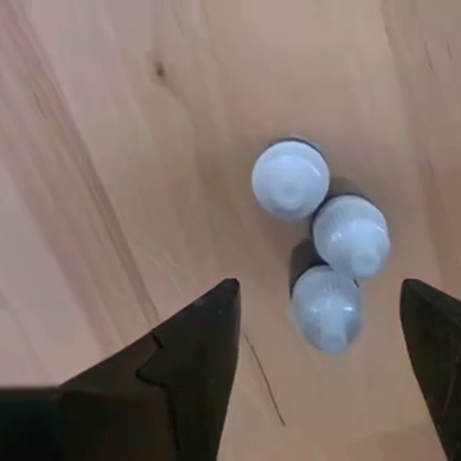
After a vertical flip (top swapped with bottom), which half of the image would the white-capped bottle at (327,301) be in, right or left? -> Right.
Is the white-capped bottle at (327,301) lost if only the left half of the frame is kept? -> Yes.
